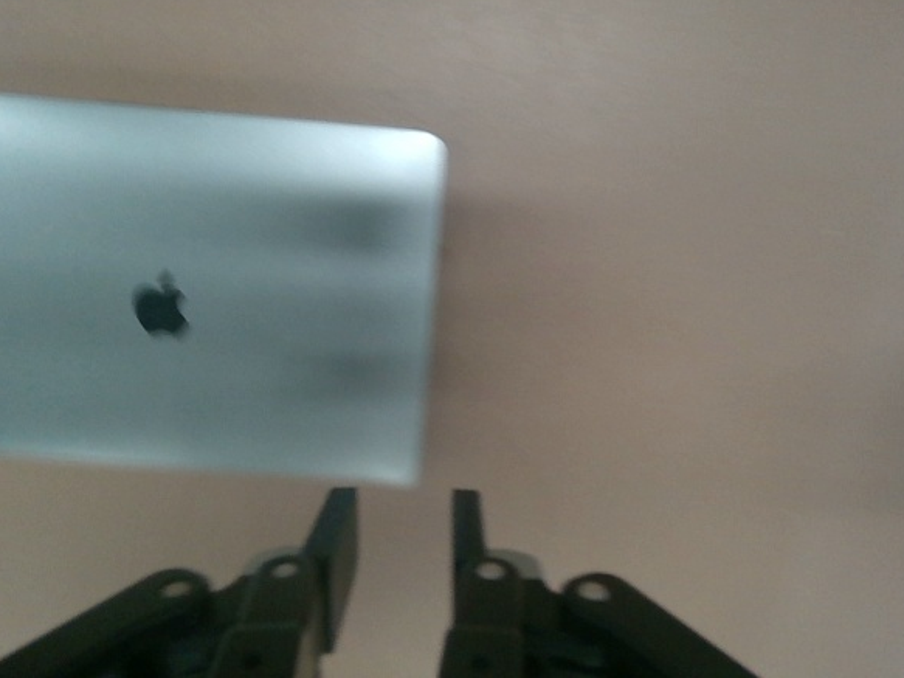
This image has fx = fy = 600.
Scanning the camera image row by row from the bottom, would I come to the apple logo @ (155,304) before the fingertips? no
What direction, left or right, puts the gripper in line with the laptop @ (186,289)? left
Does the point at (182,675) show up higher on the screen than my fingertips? no
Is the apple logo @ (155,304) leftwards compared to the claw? yes
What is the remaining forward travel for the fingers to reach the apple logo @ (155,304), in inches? about 7.1 inches
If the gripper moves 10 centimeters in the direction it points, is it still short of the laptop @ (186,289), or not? yes
